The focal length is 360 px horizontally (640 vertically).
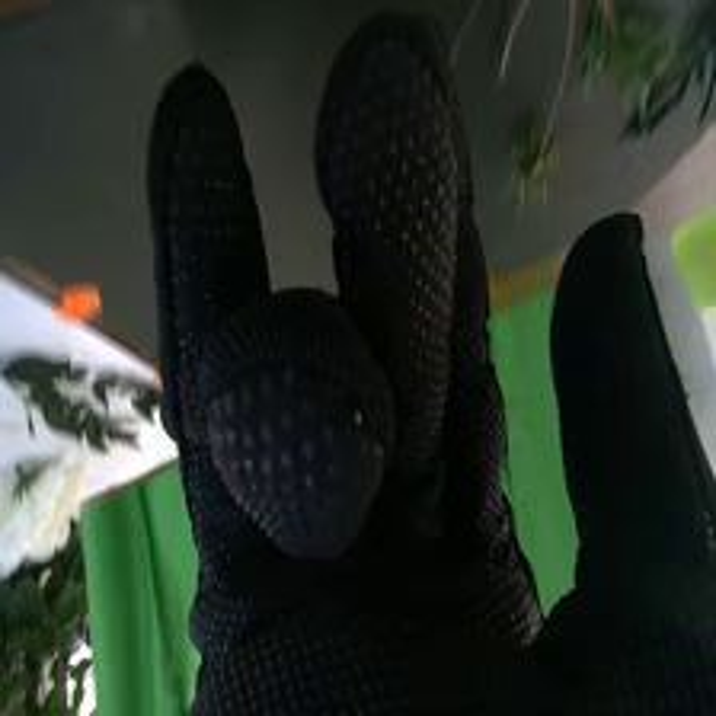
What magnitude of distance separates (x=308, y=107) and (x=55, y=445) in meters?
0.247

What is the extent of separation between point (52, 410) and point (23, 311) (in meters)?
0.085

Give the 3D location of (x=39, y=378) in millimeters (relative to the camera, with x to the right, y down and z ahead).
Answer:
(-172, 7, 191)

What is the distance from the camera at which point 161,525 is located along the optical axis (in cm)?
130.5

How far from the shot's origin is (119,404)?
0.244 metres

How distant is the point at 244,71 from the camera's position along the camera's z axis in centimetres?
12.7

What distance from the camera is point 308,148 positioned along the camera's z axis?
156mm

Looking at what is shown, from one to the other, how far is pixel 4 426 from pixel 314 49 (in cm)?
23.0

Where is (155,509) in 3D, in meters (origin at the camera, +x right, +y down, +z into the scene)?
(-0.754, 0.317, 1.310)

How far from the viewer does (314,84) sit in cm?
13.8

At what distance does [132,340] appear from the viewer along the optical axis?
20.0 cm

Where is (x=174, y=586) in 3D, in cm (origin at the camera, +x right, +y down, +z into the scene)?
(-66.9, 46.5, 128.1)

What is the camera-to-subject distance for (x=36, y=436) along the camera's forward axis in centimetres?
23.8

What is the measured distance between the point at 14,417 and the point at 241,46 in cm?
20.2

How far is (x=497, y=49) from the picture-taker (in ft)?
0.500

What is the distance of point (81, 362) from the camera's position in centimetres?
19.5
